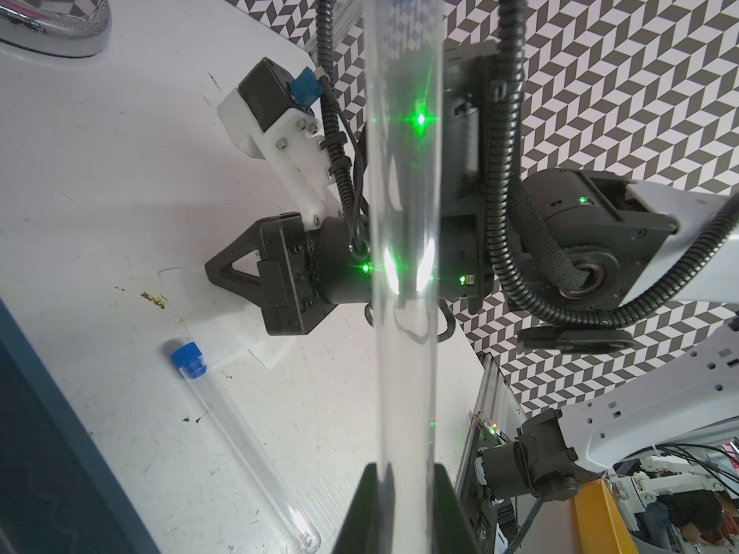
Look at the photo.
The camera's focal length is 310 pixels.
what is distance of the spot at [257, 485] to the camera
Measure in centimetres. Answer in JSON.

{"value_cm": 20.7}

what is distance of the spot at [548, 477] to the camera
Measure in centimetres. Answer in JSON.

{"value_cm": 34.4}

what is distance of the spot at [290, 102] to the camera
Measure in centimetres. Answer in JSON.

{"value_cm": 18.6}

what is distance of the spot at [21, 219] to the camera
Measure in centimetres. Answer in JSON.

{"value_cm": 18.7}

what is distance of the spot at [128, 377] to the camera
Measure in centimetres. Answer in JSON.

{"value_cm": 18.5}

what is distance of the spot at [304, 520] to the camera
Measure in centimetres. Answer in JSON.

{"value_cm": 21.8}

